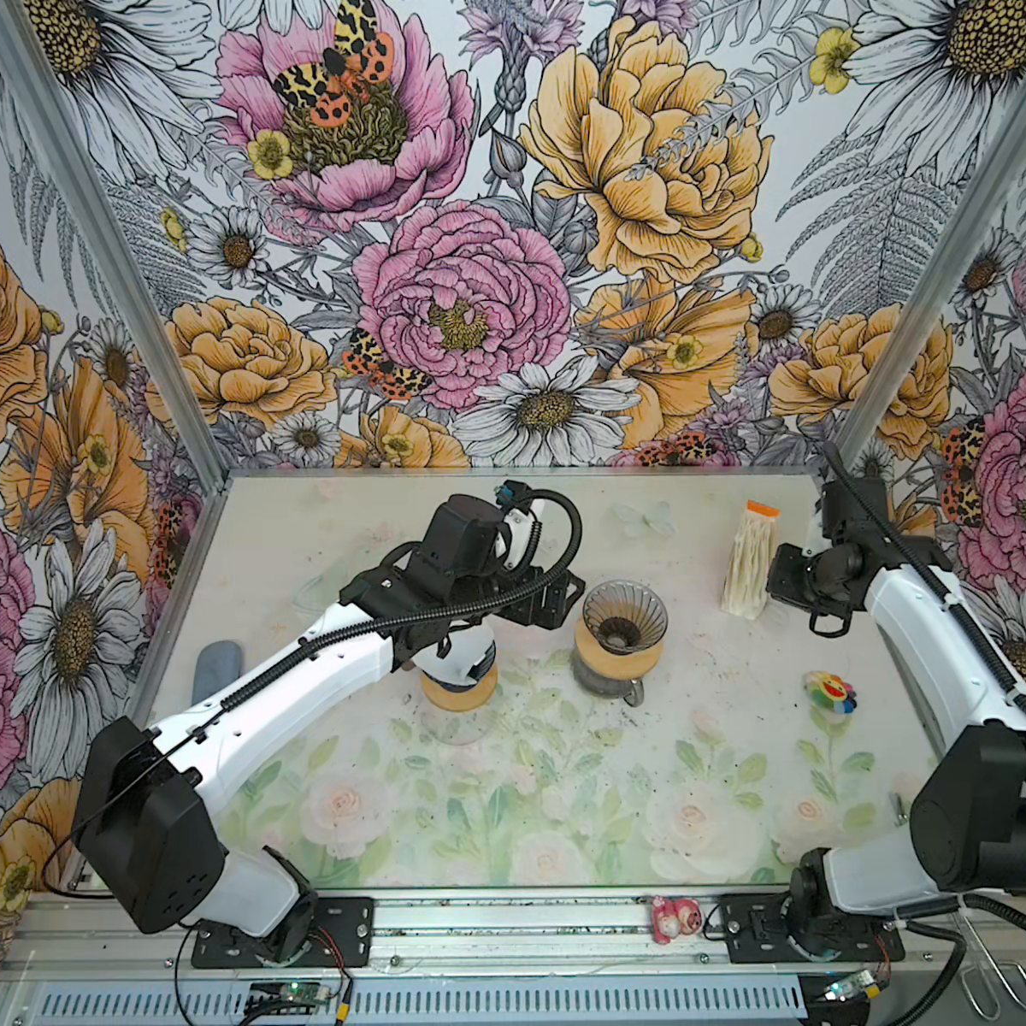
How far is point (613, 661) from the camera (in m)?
0.87
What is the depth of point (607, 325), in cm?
104.5
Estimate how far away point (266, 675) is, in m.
0.48
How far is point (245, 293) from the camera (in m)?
0.99
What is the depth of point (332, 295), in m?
1.00
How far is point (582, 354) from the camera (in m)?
1.09
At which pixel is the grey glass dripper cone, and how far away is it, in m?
(630, 618), 0.897 m
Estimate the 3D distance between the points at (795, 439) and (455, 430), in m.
0.65
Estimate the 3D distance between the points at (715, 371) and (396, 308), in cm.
54.4
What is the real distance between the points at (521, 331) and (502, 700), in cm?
58.2
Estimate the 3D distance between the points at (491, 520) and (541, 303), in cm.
54.4
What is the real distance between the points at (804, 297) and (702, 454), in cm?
34.3
